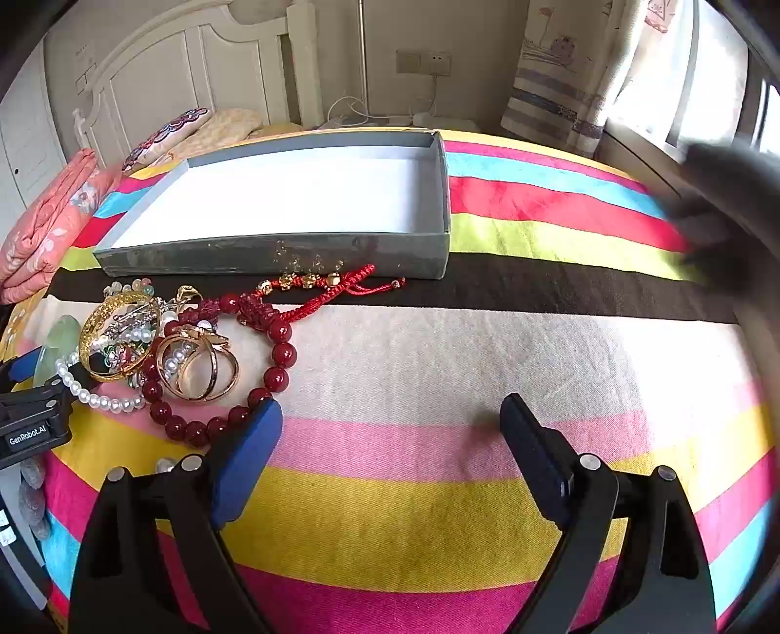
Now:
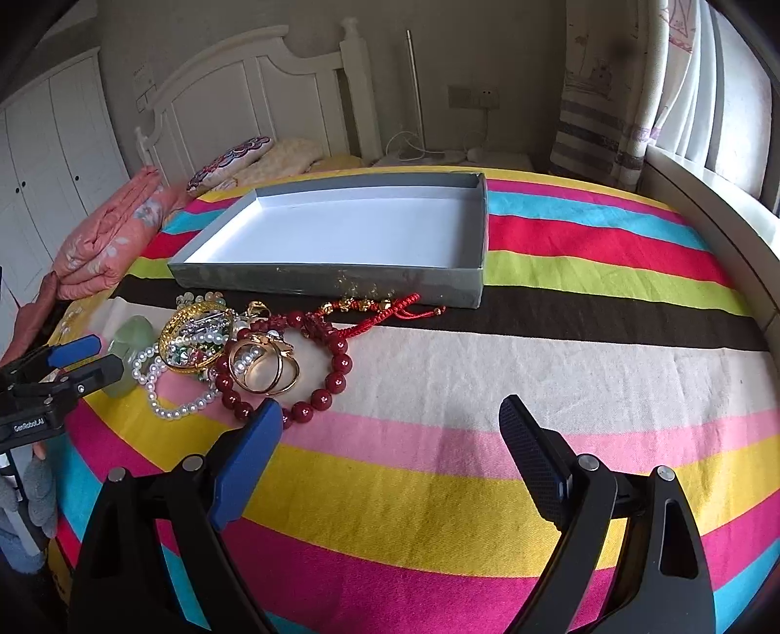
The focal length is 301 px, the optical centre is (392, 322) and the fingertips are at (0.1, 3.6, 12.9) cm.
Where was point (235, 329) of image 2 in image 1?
[162, 323]
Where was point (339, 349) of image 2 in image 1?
[281, 336]
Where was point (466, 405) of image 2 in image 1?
[441, 395]
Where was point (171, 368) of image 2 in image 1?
[96, 374]
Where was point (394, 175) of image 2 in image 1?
[340, 135]
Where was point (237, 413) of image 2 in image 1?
[168, 429]
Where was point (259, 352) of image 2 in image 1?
[192, 347]
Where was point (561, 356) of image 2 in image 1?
[541, 332]
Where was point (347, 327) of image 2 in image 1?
[291, 309]
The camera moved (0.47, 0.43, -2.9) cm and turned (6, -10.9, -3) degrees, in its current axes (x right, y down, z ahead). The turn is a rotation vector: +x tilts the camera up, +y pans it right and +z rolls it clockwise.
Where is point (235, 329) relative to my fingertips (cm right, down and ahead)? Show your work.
In image 1: (162, 323)
Lens distortion: too large to triangulate
Depth ≈ 18.0 cm
Right of the camera ≈ -10.4 cm
Down from the camera ≈ 0.5 cm
From the fingertips = (right, down, depth) − fingertips = (-10.4, 0.5, 18.0) − (0.1, 3.6, 12.9) = (-10.5, -3.1, 5.1) cm
Between the fingers? no
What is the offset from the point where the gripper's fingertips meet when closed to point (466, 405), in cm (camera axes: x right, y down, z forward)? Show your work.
In image 1: (441, 395)
Lens distortion: too large to triangulate
Depth ≈ 14.3 cm
Right of the camera ≈ 3.7 cm
Down from the camera ≈ 4.1 cm
From the fingertips = (right, down, depth) − fingertips = (3.7, 4.1, 14.3) − (0.1, 3.6, 12.9) = (3.6, 0.5, 1.4) cm
Between the fingers? maybe
